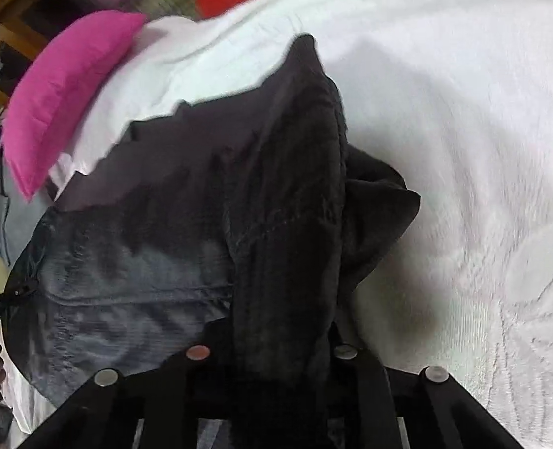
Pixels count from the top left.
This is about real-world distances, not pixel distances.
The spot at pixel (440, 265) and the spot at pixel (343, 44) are 8.3 inches apart.
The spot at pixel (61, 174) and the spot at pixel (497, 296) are 29.8 inches apart.
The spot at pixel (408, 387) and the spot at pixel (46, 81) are 22.4 inches apart.
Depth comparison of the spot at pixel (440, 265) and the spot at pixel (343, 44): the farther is the spot at pixel (343, 44).
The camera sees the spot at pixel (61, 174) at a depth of 21.9 inches.
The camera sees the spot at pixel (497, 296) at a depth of 4.7 inches.
